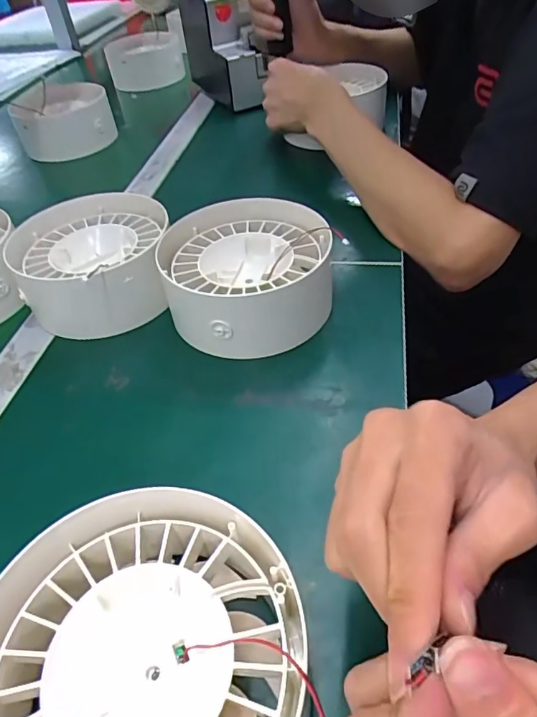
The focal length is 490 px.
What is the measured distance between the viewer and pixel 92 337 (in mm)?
426

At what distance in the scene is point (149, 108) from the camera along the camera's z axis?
921 mm

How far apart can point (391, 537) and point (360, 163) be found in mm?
425

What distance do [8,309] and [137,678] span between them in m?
0.36

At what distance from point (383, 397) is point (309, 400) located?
0.05 meters

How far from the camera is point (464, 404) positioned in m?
0.82

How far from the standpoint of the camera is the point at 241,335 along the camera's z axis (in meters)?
0.37

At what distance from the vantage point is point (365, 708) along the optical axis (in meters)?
0.17

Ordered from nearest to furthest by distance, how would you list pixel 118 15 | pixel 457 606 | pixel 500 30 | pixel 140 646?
pixel 457 606 < pixel 140 646 < pixel 500 30 < pixel 118 15

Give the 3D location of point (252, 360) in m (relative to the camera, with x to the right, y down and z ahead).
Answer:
(-0.013, 0.001, 0.391)

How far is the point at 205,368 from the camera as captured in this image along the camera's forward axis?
1.267 ft

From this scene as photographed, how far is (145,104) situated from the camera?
0.91 meters

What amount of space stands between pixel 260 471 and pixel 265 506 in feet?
0.08

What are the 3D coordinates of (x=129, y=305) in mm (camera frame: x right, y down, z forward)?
(-115, -44, 410)

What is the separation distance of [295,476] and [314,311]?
0.435 feet

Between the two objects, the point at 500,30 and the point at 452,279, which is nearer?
the point at 452,279

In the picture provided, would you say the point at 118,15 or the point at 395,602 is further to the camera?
the point at 118,15

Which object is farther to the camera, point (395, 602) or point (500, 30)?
point (500, 30)

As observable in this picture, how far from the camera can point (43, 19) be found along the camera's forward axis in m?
1.20

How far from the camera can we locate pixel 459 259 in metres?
0.43

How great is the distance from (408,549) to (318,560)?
136mm

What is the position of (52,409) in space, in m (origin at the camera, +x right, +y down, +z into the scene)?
(-0.165, 0.039, 0.376)

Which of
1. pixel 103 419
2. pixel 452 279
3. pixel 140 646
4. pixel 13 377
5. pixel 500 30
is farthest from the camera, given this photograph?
pixel 500 30
